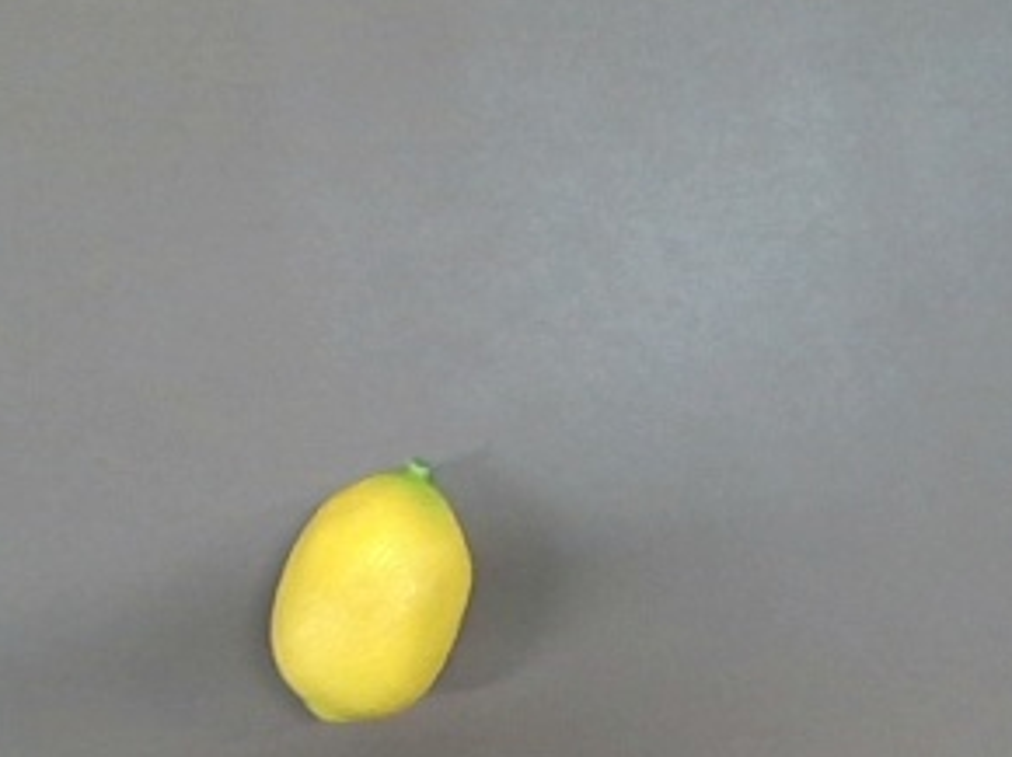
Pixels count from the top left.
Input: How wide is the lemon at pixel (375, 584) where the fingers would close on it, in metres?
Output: 0.072
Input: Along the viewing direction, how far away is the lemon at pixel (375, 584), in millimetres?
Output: 437
